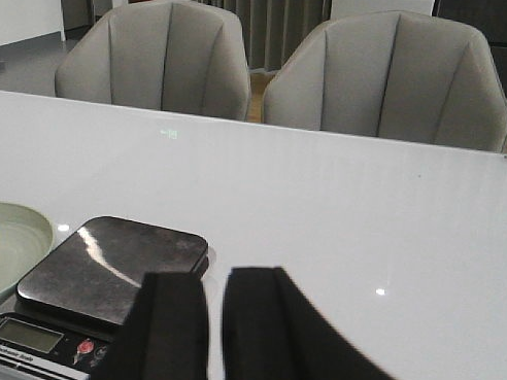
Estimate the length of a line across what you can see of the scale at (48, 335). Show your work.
True size ≈ 20.0 cm
Opposite edges: (7, 373), (164, 227)
Apparent size = √((164 − 7)² + (373 − 227)²) = 214 px
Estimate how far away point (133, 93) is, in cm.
127.2
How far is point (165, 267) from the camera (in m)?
0.463
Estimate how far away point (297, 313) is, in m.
0.092
